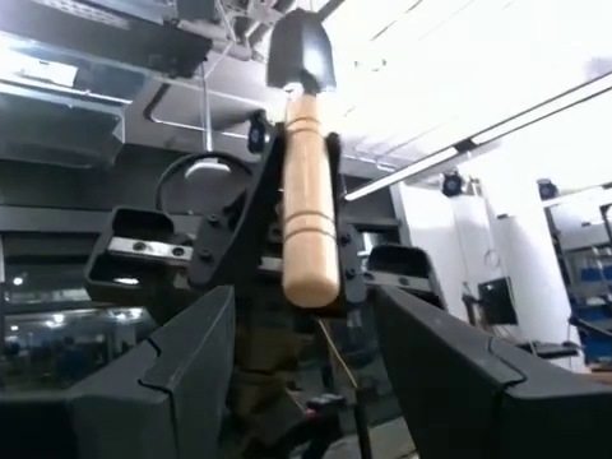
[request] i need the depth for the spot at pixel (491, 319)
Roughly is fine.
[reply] About 3.7 meters.
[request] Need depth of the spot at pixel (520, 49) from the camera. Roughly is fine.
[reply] About 3.3 meters.
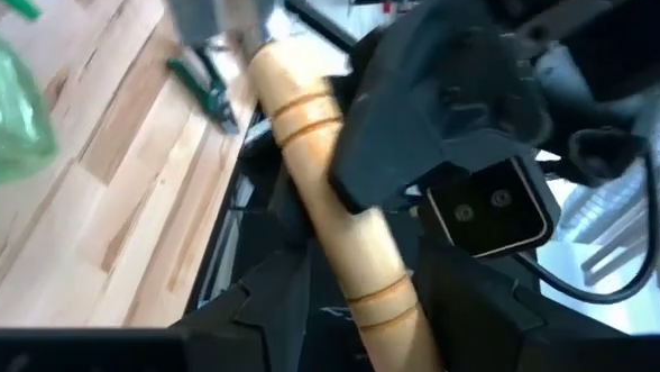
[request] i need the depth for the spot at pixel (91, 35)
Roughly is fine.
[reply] About 0.3 meters.
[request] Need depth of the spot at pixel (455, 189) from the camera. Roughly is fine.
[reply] About 0.2 meters.
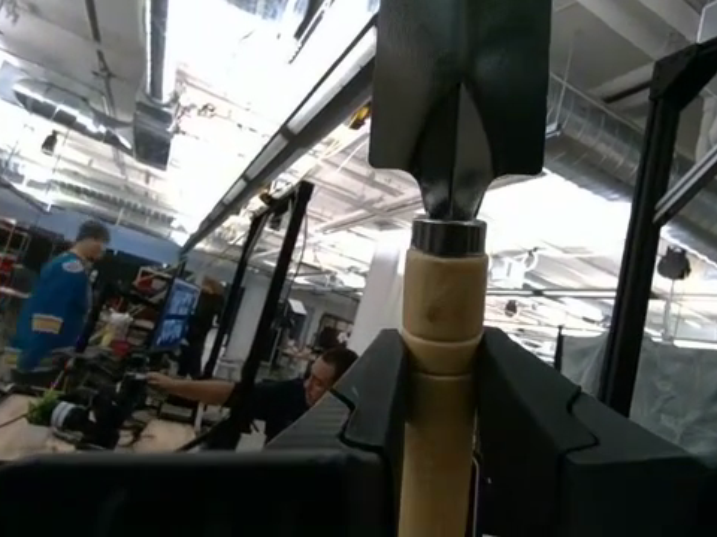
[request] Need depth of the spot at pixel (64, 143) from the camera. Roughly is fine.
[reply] About 5.3 meters.
